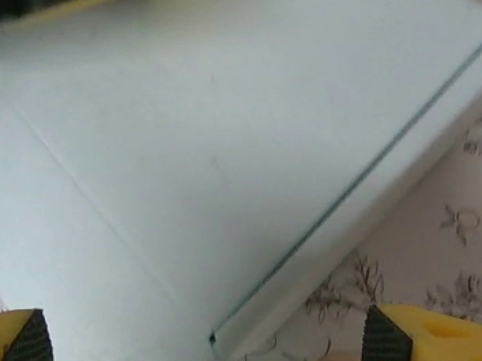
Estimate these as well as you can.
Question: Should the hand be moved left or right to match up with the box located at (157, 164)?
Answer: Left

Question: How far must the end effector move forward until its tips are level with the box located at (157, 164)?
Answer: 0.057 meters

